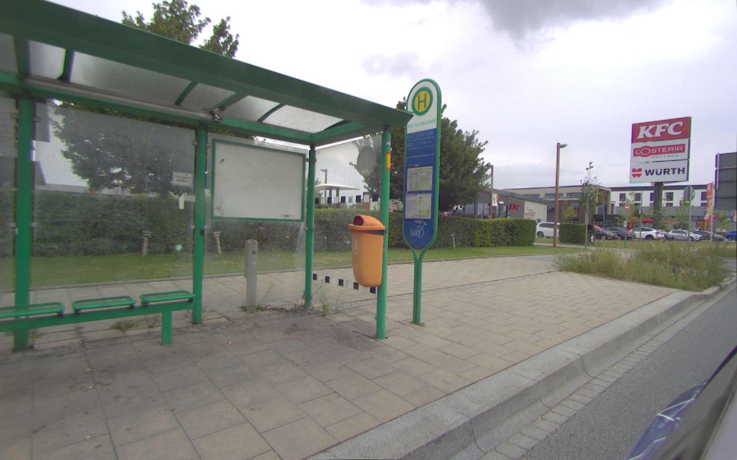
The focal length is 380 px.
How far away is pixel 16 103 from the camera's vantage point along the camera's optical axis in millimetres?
3325

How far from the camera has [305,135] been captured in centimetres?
509

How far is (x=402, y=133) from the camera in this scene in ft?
13.6

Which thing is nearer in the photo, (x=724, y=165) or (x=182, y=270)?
(x=182, y=270)

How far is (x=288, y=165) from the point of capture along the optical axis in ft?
16.7

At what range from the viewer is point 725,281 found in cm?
993

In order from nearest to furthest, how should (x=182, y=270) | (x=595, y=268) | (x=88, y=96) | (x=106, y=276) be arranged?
(x=88, y=96) → (x=106, y=276) → (x=182, y=270) → (x=595, y=268)

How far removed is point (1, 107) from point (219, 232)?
6975 mm

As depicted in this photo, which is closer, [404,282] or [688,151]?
[404,282]

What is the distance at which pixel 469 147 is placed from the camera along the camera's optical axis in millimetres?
16206

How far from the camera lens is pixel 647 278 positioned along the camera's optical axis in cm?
933

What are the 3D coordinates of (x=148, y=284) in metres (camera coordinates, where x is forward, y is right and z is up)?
(6.19, -3.50, -0.92)

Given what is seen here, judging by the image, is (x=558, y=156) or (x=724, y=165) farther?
(x=724, y=165)

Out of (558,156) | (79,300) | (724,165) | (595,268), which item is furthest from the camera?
(724,165)

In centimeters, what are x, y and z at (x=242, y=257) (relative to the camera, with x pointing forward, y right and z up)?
(967, -308, -78)

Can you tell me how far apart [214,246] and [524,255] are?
10943mm

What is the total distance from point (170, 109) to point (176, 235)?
7.05 meters

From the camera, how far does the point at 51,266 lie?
23.2ft

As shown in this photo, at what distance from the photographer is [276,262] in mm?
8779

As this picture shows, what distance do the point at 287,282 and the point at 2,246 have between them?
6292 mm

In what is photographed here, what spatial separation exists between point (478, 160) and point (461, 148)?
190 cm

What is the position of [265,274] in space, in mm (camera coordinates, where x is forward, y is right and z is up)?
(7628, -1966, -942)

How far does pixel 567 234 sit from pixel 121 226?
2713 cm
